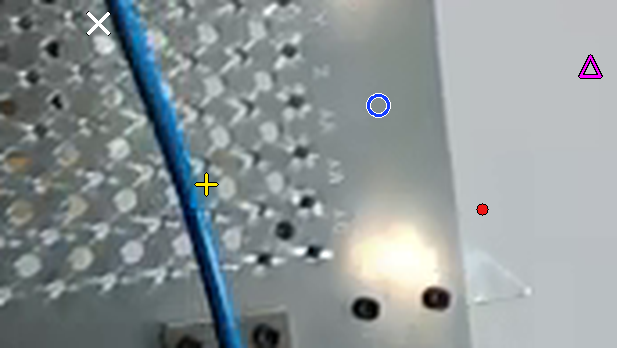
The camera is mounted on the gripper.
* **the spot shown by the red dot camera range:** 112.1 cm
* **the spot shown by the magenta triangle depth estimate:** 115.8 cm
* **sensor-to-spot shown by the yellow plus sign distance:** 41.8 cm
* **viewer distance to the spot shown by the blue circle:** 43.5 cm
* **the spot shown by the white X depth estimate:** 41.2 cm
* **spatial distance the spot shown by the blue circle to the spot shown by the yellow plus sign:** 7.6 cm
